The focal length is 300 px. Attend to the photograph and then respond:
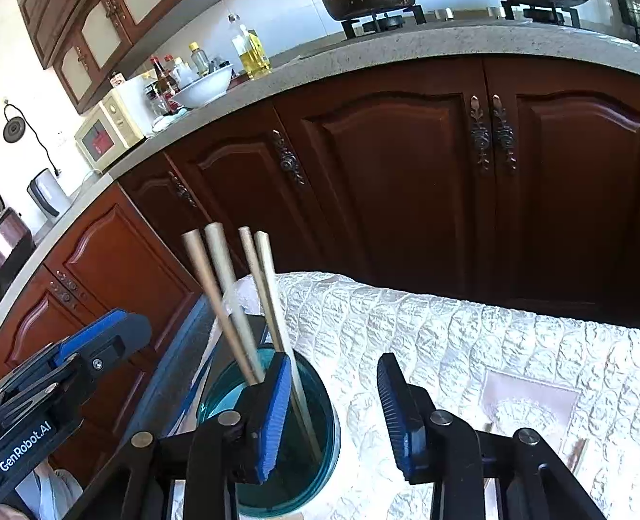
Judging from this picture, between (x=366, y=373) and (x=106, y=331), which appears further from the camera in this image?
(x=366, y=373)

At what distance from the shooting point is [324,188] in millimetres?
663

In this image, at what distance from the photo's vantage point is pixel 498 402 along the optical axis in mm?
215

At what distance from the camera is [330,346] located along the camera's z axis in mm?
316

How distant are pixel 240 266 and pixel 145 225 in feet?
1.490

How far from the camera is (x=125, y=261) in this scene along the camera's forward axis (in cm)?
98.3

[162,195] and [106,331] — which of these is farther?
[162,195]

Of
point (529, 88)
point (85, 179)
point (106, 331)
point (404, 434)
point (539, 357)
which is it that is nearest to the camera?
point (404, 434)

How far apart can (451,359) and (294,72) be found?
509 mm

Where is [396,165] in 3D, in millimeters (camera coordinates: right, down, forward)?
(150, -189, 555)

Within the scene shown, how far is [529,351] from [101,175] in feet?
5.665

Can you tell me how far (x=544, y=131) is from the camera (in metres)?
0.365

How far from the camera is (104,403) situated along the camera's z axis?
2.845ft

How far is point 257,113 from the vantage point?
0.563 metres

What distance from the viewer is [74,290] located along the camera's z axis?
790 mm

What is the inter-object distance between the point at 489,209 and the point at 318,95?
401mm

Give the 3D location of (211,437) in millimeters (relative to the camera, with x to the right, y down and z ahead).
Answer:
(-30, 47, 66)

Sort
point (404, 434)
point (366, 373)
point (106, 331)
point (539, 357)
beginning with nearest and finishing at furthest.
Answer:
point (404, 434) → point (106, 331) → point (539, 357) → point (366, 373)

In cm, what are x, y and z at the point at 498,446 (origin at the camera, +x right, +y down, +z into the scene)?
(5.1, 5.2, 6.1)

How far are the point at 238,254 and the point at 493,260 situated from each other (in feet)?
2.561

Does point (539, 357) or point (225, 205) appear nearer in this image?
point (539, 357)

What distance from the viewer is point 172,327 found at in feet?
3.941

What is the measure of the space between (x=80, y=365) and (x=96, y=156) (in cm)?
154.9
